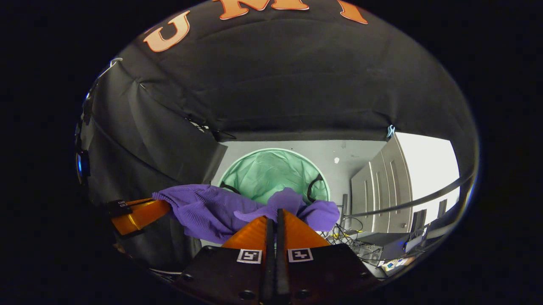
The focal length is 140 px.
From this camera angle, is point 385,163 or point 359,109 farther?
point 359,109

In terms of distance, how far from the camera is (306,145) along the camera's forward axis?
3.758 feet

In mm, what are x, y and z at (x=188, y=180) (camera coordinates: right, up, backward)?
(-671, -224, -926)

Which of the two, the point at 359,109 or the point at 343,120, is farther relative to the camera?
the point at 343,120

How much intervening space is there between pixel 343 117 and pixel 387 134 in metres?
0.529

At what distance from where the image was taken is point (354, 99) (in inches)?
26.56

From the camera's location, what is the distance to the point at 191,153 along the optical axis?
919mm

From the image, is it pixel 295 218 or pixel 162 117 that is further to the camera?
pixel 162 117

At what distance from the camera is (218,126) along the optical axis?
102.0cm

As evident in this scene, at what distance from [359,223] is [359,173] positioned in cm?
35.8

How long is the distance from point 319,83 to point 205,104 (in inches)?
28.26

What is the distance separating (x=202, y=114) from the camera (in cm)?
86.6

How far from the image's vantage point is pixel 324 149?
1.100 meters

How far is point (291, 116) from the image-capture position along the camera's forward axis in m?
0.896

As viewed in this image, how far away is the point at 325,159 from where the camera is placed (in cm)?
105.7

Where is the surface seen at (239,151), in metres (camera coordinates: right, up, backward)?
(-0.297, 0.052, -1.202)

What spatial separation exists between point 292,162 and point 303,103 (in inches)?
18.04

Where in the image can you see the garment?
(204,209)
